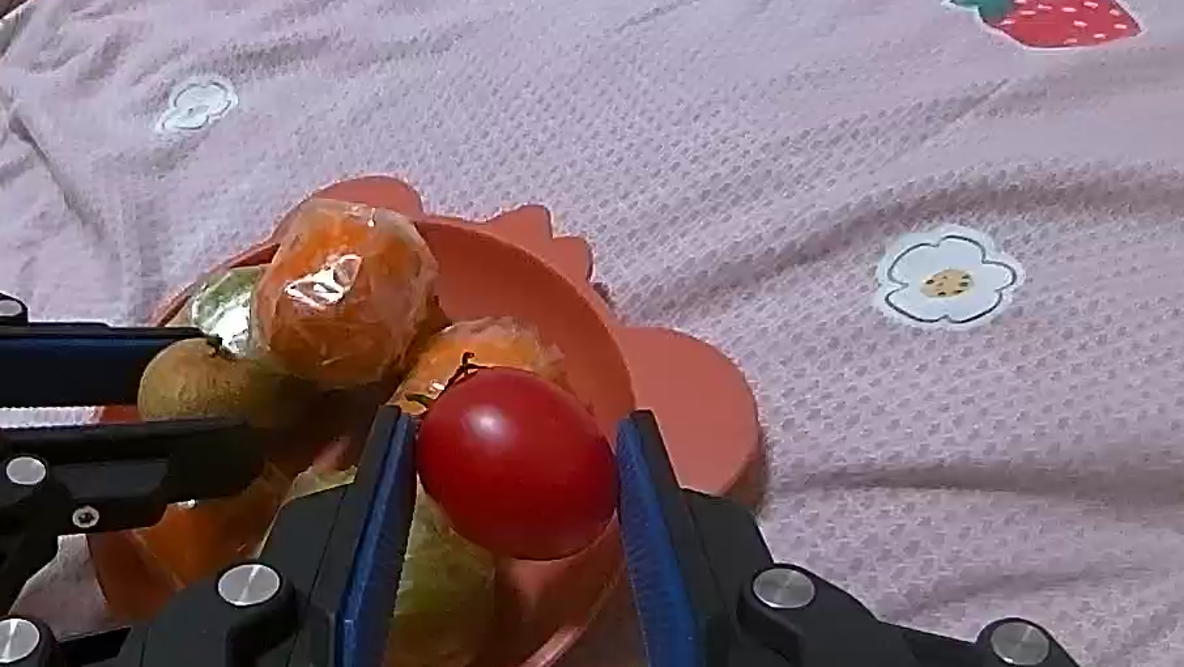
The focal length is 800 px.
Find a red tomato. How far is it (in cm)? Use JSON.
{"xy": [519, 463], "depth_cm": 11.2}
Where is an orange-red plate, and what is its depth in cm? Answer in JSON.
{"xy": [497, 268], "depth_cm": 20.3}
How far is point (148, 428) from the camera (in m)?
0.133
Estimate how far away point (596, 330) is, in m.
0.175
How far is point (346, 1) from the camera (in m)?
0.321
